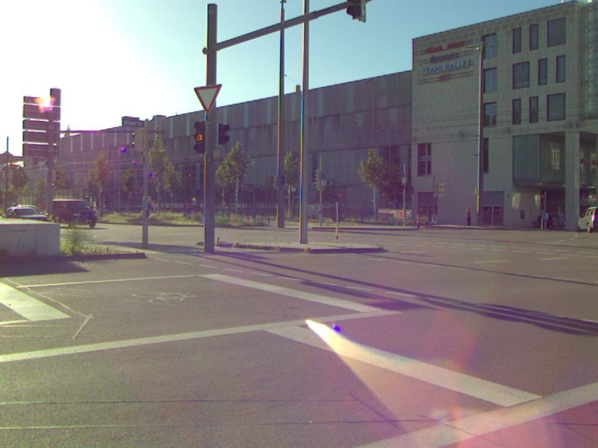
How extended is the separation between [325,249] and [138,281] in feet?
26.2

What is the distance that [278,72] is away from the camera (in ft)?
134

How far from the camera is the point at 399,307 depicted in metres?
8.69

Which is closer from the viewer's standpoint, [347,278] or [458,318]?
[458,318]

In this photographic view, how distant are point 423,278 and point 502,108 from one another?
6202cm

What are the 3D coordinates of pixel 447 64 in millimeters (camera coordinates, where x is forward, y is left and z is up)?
(73686, -16036, 17107)

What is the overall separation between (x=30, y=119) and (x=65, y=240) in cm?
2017

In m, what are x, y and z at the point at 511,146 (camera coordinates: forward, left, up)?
(69.37, -21.18, 7.74)

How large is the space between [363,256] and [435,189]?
5742cm

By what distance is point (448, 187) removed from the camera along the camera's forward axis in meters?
74.1

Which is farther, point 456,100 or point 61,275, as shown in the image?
point 456,100

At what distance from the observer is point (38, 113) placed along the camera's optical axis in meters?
30.7

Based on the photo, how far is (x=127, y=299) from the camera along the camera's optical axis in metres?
8.11

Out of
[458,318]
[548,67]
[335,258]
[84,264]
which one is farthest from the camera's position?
[548,67]

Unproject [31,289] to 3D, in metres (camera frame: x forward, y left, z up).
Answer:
(8.59, 3.82, -0.92)

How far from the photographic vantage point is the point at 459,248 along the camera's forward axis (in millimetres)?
20033

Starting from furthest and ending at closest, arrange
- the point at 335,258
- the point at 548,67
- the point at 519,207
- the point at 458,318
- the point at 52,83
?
the point at 519,207
the point at 548,67
the point at 52,83
the point at 335,258
the point at 458,318

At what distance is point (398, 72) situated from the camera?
7867 cm

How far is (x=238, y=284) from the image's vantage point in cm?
998

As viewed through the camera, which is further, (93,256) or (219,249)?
(219,249)

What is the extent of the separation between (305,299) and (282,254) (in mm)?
6228

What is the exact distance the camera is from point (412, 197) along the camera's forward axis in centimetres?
7720

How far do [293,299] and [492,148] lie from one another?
65442 mm
